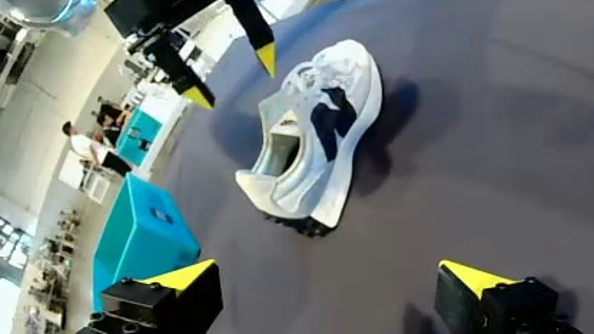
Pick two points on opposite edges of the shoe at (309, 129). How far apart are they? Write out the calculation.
Physical size ~ 13.1 cm
Edges: (259, 111), (355, 146)
Apparent size = sqrt((355 - 259)**2 + (146 - 111)**2) = 102 px
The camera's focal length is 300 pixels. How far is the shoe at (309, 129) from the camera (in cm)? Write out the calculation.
Distance = focal length * physical size / apparent size = 300 * 13.1 / 102 = 38.5 cm
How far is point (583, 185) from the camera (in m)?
0.194
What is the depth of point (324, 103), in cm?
35.2
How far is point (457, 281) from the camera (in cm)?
9.0
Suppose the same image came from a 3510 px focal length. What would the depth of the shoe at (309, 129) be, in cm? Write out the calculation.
Distance = focal length * physical size / apparent size = 3510 * 13.1 / 102 = 450.8 cm
